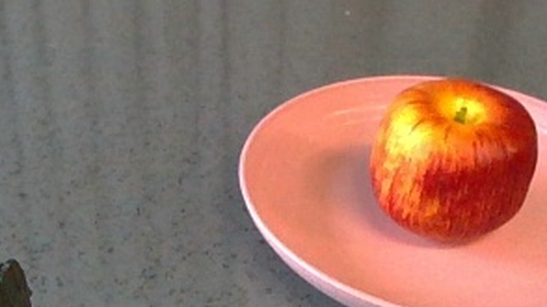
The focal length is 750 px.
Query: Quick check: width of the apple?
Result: Roughly 6.8 cm
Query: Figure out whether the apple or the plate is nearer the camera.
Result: The apple
